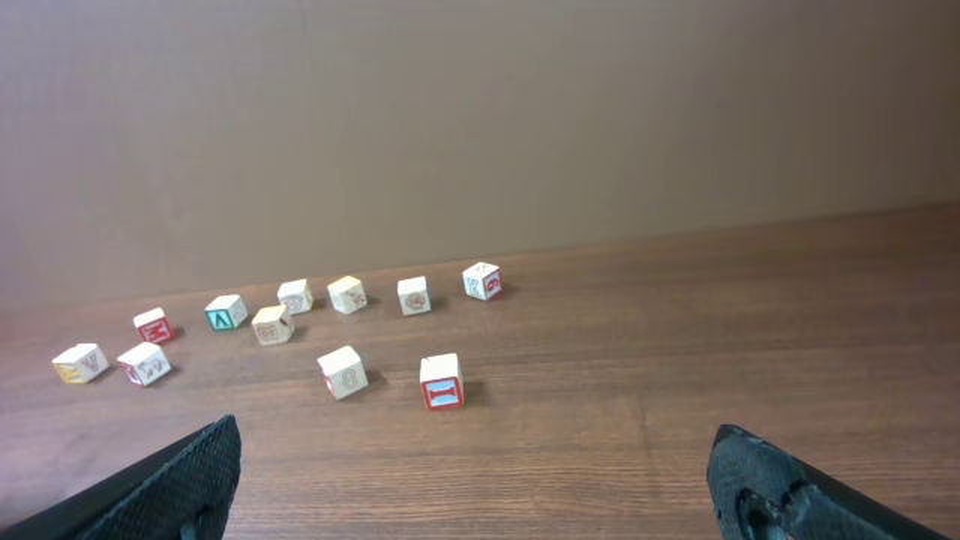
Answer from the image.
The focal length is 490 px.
Prompt: How much more must the gripper move forward for its fingers to be level with the white cube at column 345, row 375? Measure in cm.
Response: Approx. 26 cm.

Prompt: lateral offset of the white cube at column 345, row 375 from the gripper fingers? Measure in cm.
Response: Left by 11 cm.

